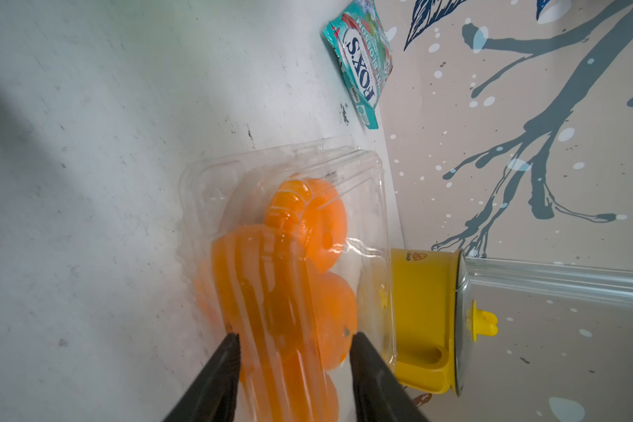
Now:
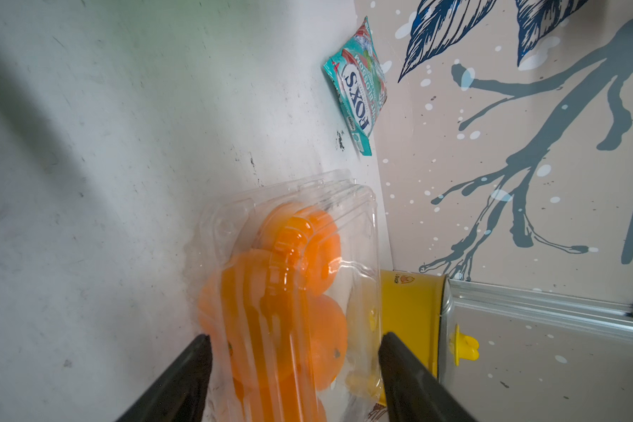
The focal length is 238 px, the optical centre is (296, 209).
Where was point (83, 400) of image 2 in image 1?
[82, 380]
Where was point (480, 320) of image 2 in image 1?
[497, 296]
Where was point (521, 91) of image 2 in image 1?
[541, 48]
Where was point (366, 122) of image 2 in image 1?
[371, 92]
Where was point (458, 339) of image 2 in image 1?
[475, 315]
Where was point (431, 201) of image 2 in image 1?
[443, 176]
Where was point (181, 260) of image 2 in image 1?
[178, 237]
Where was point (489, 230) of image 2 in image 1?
[505, 203]
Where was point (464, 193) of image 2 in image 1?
[478, 165]
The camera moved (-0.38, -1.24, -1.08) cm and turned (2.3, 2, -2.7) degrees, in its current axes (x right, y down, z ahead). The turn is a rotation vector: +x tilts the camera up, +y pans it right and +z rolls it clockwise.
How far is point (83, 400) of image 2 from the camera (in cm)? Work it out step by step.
Match in image 1: (82, 380)
Lens distortion: small, but non-square pixels can throw off triangulation
Depth by eye ≈ 11.6 cm
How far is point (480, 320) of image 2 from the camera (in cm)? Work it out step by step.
Match in image 1: (497, 296)
Lens distortion: small, but non-square pixels can throw off triangulation
Depth by eye ≈ 48.0 cm
